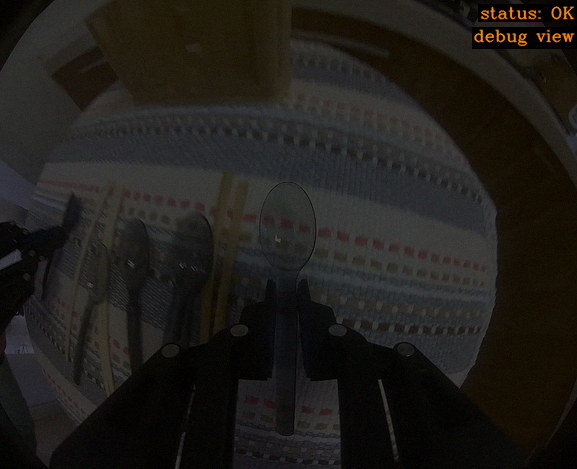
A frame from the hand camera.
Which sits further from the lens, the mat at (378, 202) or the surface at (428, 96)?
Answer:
the surface at (428, 96)
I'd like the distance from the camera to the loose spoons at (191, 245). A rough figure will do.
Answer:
139 mm
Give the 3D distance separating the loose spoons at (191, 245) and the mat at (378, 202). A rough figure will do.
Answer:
136 mm
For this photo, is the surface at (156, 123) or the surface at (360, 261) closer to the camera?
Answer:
the surface at (360, 261)
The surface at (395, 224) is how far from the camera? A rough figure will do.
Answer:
151 mm
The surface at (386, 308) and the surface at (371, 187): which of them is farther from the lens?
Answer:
the surface at (371, 187)
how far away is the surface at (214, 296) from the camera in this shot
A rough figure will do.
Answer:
137 mm
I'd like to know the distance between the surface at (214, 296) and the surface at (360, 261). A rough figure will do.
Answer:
100 mm
